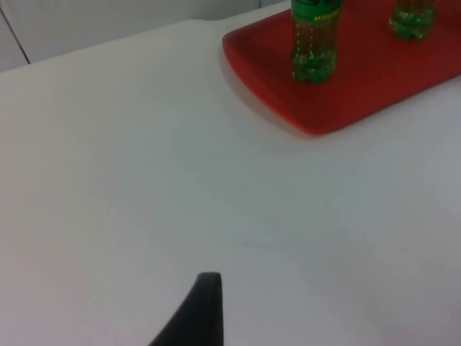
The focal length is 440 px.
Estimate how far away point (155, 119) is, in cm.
59.6
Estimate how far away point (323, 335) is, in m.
0.395
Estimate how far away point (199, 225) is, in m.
0.479
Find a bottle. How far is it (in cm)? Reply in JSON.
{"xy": [314, 17], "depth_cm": 52.6}
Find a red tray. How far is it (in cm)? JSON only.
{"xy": [383, 68], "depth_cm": 61.6}
